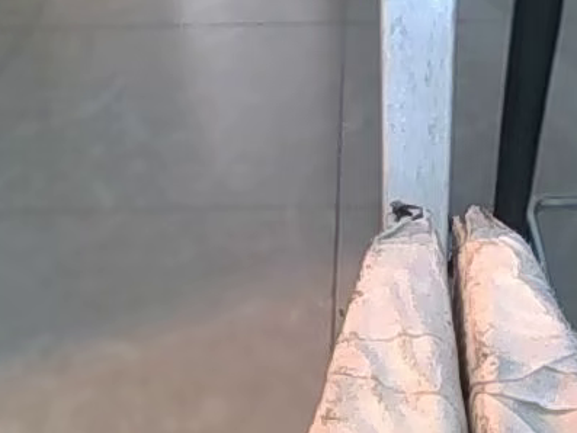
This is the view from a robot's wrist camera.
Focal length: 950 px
[request] Of the two, the surface at <410, 86> and the surface at <212, 89>, which is closest to the camera? Use a full sentence.
[reply] Out of the surface at <410, 86> and the surface at <212, 89>, closest to the camera is the surface at <410, 86>.
[request] Which object lies further away from the lens, the surface at <252, 414> or the surface at <446, 160>? Use a full sentence.
[reply] Between the surface at <252, 414> and the surface at <446, 160>, the object deeper in the scene is the surface at <252, 414>.
[request] the depth at the surface at <207, 324>? Report lengths in inches. Use a full sentence.
[reply] From the viewpoint of this photo, the surface at <207, 324> is 44.4 inches away.
[request] What is the Euclidean distance between the surface at <189, 96> and the surface at <252, 414>? Report lengths in inches. Use a full sentence.
[reply] The segment joining the surface at <189, 96> and the surface at <252, 414> has a length of 29.3 inches.
[request] Determine whether the surface at <189, 96> is positioned at a distance of less than 100 inches from the camera.
[reply] yes
[request] Estimate how far from the lens the surface at <255, 189> is. Report lengths in inches. Use a full sentence.
[reply] The camera is separated from the surface at <255, 189> by 53.7 inches.
[request] Could you tell me how far apart the surface at <207, 324> and the surface at <446, 160> really are? Report lengths in inches. Use a full sentence.
[reply] The distance of the surface at <207, 324> from the surface at <446, 160> is about 24.6 inches.
